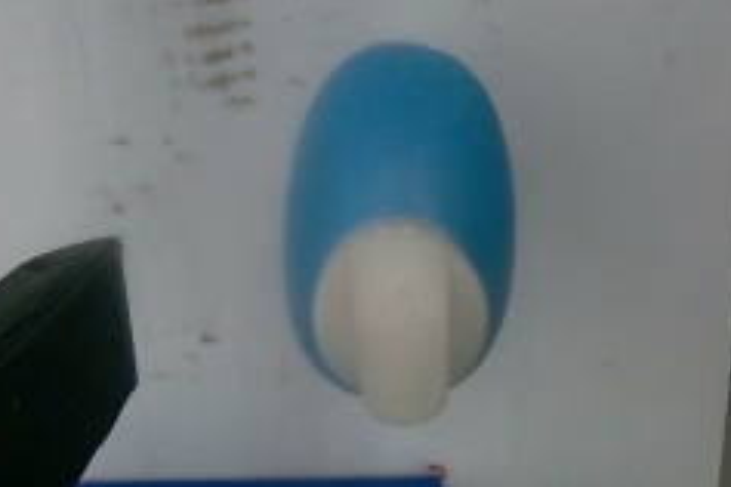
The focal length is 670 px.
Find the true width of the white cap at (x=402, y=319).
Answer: 1.3 inches
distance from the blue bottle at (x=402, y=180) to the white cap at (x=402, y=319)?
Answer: 1.3 inches
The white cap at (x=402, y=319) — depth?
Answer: 4.6 inches
